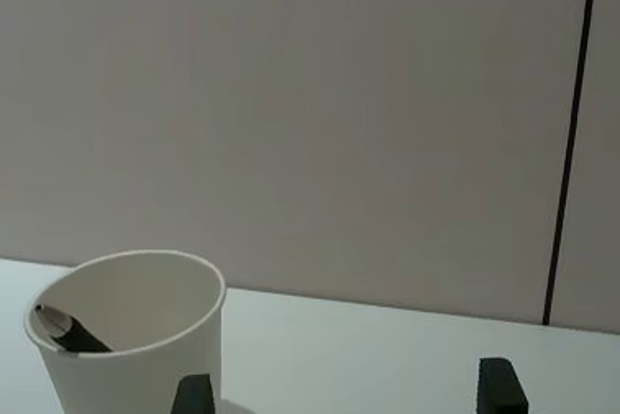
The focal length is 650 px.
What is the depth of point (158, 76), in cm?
45.3
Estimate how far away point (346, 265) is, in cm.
48.0
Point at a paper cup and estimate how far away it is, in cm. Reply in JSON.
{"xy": [150, 304], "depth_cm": 33.7}
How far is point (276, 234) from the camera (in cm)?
48.5
